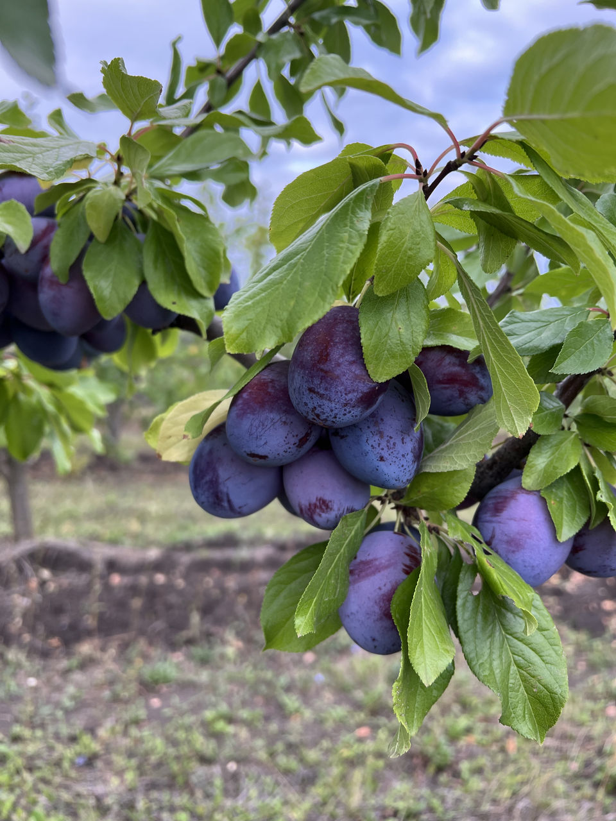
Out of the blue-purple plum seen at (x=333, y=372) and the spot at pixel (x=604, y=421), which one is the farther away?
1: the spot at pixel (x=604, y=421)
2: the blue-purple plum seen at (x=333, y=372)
1
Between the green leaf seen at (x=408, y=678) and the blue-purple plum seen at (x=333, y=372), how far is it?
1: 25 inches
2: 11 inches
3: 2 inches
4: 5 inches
4
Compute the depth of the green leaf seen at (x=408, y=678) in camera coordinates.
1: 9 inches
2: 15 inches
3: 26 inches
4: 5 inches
2
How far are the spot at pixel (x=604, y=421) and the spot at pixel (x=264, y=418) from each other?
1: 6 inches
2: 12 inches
1
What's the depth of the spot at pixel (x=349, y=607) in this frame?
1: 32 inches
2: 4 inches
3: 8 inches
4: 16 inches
4
